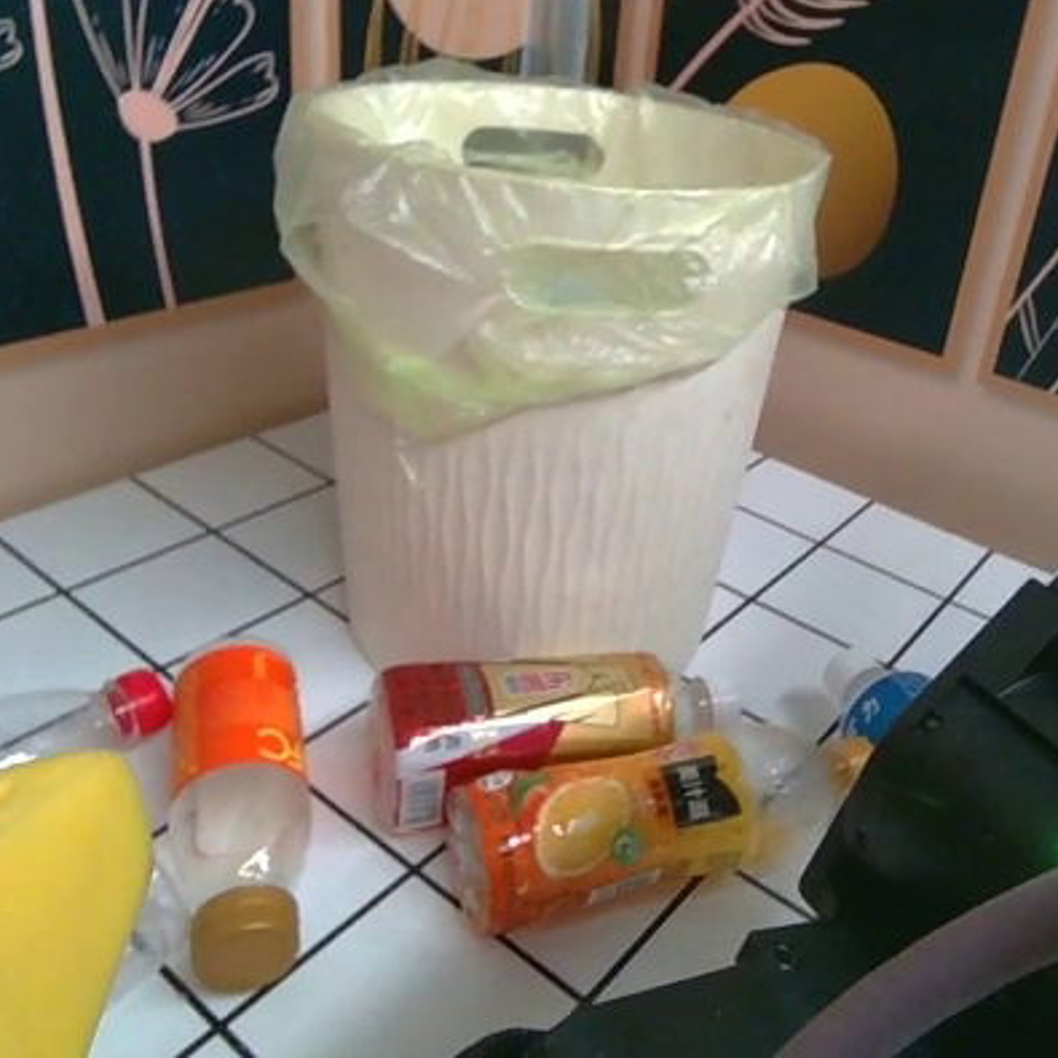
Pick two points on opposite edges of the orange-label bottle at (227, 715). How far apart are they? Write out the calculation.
True size ≈ 5.5 cm
Endpoints: (171, 723), (299, 706)
Apparent size = √((299 - 171)² + (723 - 706)²) = 129 px
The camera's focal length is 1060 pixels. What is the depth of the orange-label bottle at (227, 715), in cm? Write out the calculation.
Depth = focal length × true size / apparent size = 1060 × 5.5 / 129 = 45.2 cm
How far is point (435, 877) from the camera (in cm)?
47.5
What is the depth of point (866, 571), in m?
0.755
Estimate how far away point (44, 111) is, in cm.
63.3
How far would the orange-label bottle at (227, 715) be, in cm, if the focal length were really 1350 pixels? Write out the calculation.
Depth = focal length × true size / apparent size = 1350 × 5.5 / 129 = 57.6 cm
